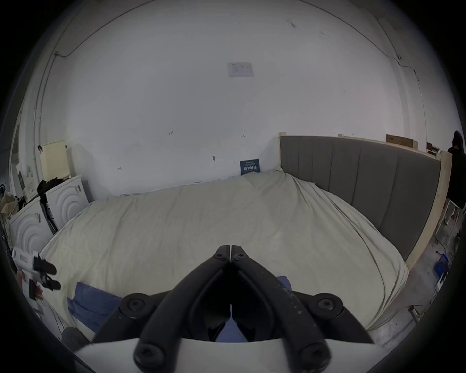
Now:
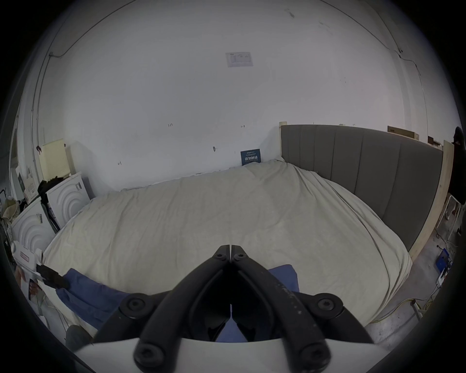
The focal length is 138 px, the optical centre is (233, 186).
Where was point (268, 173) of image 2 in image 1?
[266, 183]
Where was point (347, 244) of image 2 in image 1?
[343, 255]
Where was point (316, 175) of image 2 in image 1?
[314, 186]
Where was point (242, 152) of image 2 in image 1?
[241, 162]
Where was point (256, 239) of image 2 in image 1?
[253, 249]
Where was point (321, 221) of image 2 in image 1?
[318, 232]
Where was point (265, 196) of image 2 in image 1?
[263, 207]
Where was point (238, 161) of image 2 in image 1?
[237, 170]
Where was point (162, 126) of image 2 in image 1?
[163, 134]
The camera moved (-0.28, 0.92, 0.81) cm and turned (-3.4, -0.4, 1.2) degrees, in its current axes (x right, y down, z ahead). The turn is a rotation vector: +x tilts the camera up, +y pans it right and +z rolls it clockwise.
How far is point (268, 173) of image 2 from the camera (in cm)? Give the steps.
Same point in image 1: (266, 183)
Lens distortion: small
Without the rotation = (266, 183) rotated by (3.4, 0.4, -1.2) degrees = (267, 174)
Disparity in x = 267 − 268 = -1 px, too small to triangulate
Estimated depth ≈ 84.4 cm
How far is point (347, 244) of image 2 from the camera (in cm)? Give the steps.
Same point in image 1: (343, 255)
Lens distortion: too large to triangulate
Estimated depth ≈ 28.2 cm
